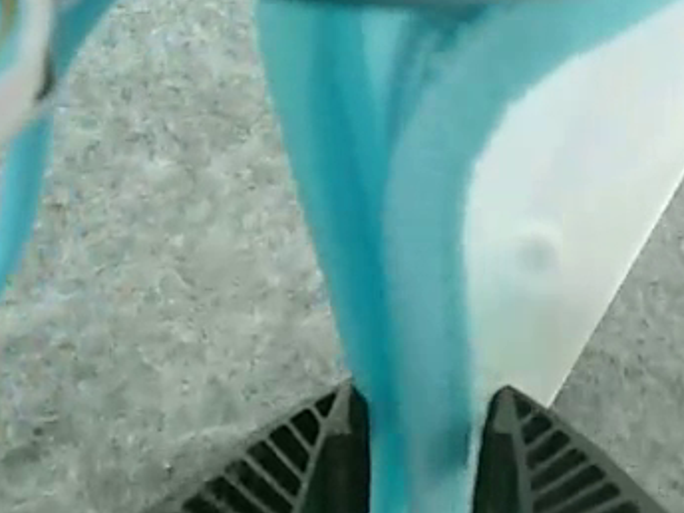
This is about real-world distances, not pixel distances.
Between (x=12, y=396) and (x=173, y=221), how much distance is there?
0.07 metres

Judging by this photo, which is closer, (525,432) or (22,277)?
(525,432)

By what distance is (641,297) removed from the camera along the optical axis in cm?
30.8

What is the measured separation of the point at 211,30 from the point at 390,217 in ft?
0.68

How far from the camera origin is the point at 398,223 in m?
0.12

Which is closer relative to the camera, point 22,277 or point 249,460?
point 249,460

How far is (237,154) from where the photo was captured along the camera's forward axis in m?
0.29

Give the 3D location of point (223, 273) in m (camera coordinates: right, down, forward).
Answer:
(-0.034, 0.005, 0.269)

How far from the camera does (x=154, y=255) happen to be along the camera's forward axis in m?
0.27

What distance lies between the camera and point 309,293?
27.4cm

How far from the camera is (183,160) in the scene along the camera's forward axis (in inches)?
11.08

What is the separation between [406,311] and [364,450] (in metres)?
0.02

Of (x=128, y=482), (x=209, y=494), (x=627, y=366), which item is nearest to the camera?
(x=209, y=494)

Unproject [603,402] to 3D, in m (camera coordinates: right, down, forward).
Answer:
(0.085, 0.048, 0.285)

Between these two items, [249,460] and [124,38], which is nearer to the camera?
[249,460]

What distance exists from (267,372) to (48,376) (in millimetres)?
56

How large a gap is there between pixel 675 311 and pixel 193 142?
0.17 m

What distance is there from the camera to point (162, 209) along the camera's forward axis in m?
0.27

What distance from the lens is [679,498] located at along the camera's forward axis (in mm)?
278

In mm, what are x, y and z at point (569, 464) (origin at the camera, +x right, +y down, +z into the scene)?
(28, 26, 109)

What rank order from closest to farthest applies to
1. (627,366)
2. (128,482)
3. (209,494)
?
(209,494) → (128,482) → (627,366)

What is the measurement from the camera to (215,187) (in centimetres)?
28.1

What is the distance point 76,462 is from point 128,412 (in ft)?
0.06
